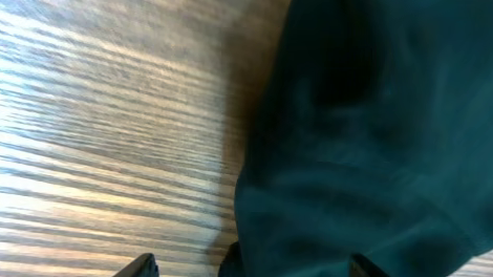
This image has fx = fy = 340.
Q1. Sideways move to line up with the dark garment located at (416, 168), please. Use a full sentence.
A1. Laterally, the dark garment located at (416, 168) lies away from the gripper tips by 73 mm to the right.

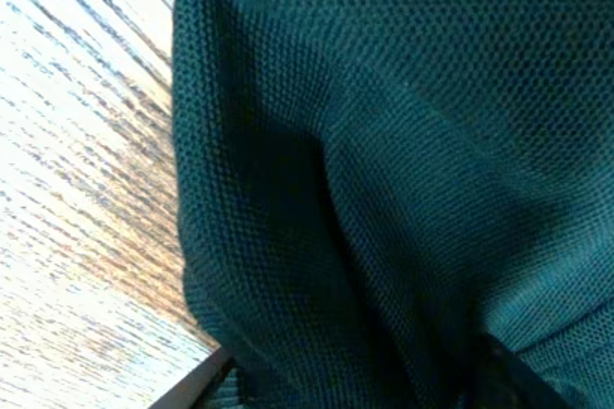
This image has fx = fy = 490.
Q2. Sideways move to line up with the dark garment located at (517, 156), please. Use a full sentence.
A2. Laterally, the dark garment located at (517, 156) lies away from the gripper tips by 24 mm to the right.

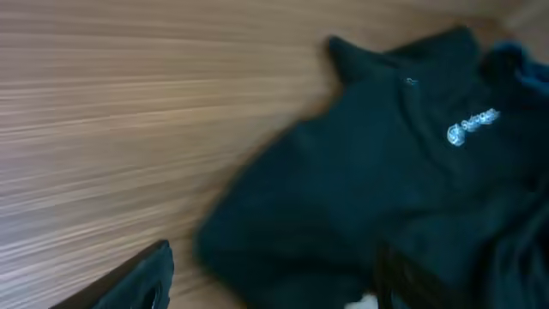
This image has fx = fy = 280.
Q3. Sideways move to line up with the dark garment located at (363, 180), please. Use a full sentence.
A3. Laterally, the dark garment located at (363, 180) lies away from the gripper tips by 76 mm to the right.

